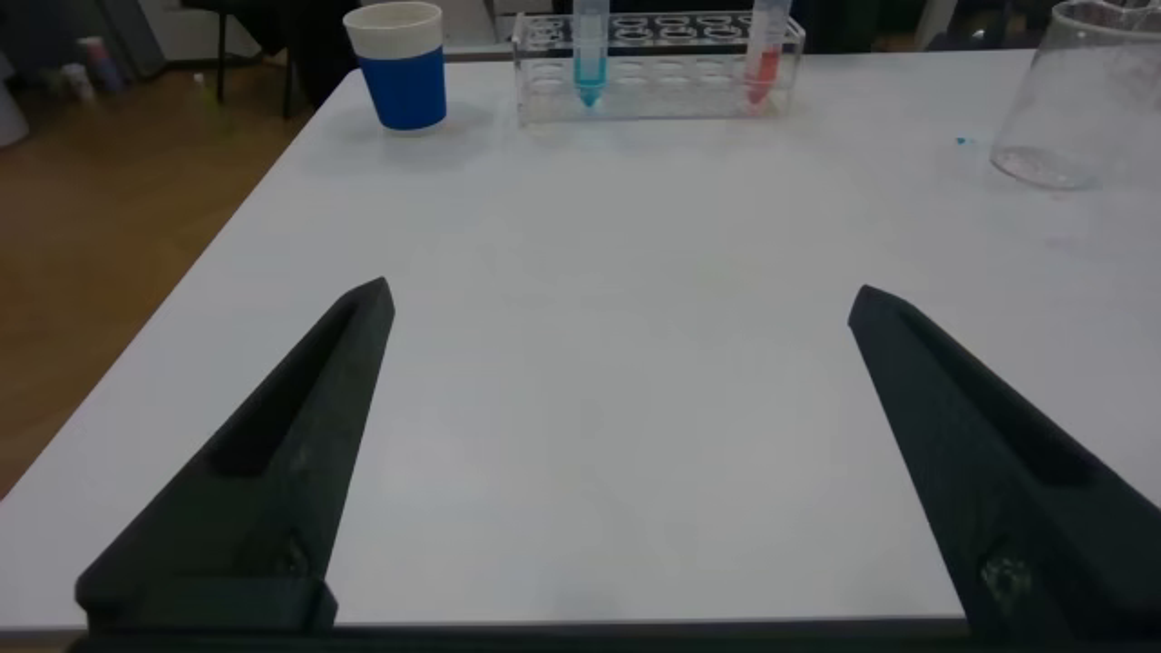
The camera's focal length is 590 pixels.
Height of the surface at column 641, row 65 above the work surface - 4.2 centimeters.
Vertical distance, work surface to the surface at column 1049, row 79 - 7.1 centimeters.
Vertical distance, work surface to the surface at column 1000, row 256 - 0.0 centimeters.
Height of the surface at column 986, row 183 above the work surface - 0.0 centimeters.
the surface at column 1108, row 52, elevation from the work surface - 9.3 centimeters.
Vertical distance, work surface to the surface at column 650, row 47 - 5.2 centimeters.
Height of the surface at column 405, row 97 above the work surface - 3.5 centimeters.
